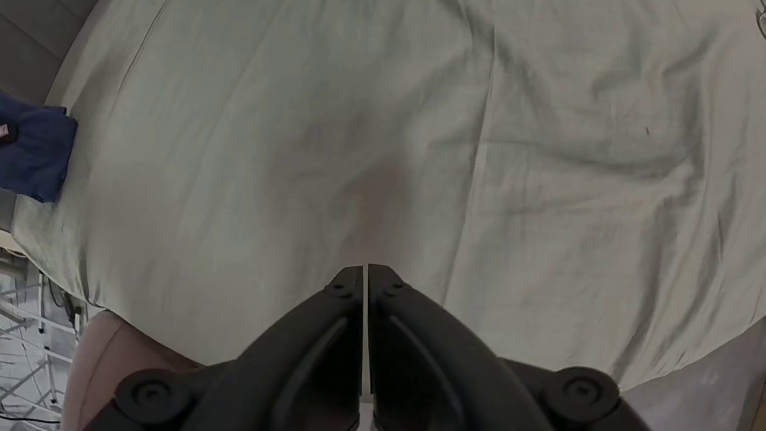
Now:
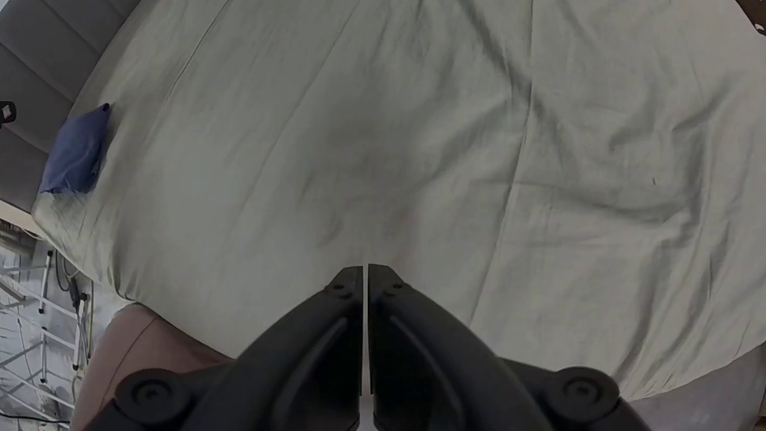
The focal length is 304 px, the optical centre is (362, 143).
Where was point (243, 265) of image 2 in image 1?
[192, 260]
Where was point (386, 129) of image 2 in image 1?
[331, 94]
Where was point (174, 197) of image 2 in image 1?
[126, 194]
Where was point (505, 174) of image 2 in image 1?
[470, 132]
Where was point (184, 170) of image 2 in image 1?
[134, 165]
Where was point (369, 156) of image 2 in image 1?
[313, 126]
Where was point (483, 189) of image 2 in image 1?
[445, 151]
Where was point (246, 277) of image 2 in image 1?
[197, 273]
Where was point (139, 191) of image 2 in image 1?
[96, 193]
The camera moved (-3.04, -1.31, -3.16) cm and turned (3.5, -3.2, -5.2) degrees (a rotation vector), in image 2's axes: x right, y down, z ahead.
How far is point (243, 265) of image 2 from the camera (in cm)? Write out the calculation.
In image 1: (192, 260)
Lens distortion: too large to triangulate
Depth by eye ≈ 25.5 cm
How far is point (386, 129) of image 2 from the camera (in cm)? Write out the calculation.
In image 1: (331, 94)
Lens distortion: small
With the camera's turn undone = (331, 94) rotated by (-3.5, 3.2, 5.2) degrees = (352, 111)
Parallax in x = 352 - 386 = -34 px
Pixels from centre = 352 - 362 = -10 px
Depth = (focal length * move right - pixels from centre * move ahead) / parallax = (304 * (-3.04) - (-10) * (-3.16)) / (-34) = (-924.16 - 31.6) / (-34) = -955.76 / (-34) = 28.1 cm
